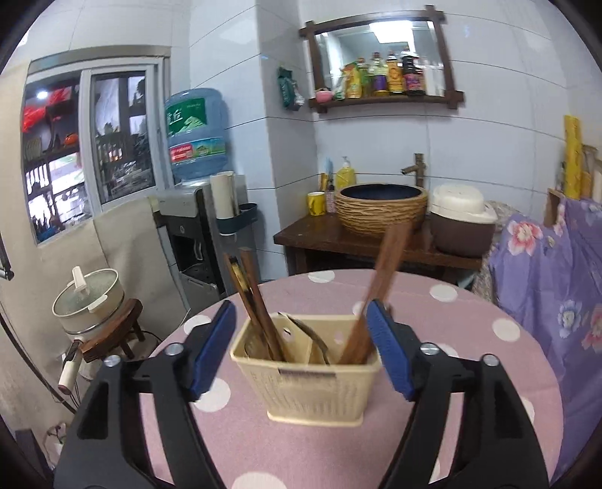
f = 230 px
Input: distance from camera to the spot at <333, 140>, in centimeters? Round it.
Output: around 112 cm
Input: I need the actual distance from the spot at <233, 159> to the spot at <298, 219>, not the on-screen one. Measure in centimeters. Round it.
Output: around 42 cm
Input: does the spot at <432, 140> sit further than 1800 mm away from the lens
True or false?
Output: false
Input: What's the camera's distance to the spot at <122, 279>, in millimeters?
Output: around 798 mm
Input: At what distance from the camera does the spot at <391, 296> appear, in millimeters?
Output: around 488 mm
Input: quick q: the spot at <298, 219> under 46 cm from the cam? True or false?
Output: false
